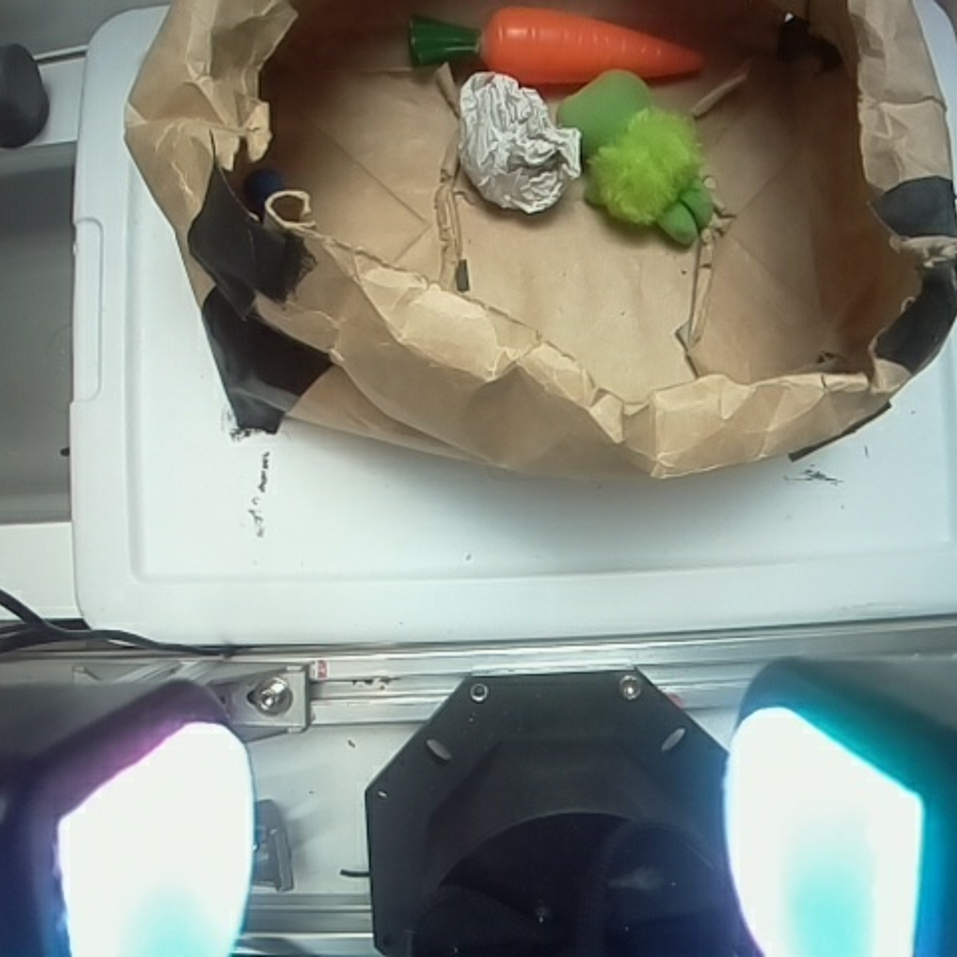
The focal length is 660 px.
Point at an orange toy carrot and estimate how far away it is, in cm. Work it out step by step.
Pixel: (587, 42)
Endpoints: (411, 45), (678, 45)
Size in the image = 678 - 411 = 267 px
True size ≈ 11.4 cm
Depth = focal length · true size / size in the image = 660 · 11.4 / 267 = 28.2 cm
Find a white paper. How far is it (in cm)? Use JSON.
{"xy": [515, 138], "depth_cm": 25.1}
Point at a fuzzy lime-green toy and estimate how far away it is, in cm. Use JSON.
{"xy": [646, 158], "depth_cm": 25.4}
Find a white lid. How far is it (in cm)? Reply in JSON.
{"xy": [523, 549], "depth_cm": 27.4}
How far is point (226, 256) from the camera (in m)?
0.18
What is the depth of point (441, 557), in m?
0.28
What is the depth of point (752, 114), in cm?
27.2
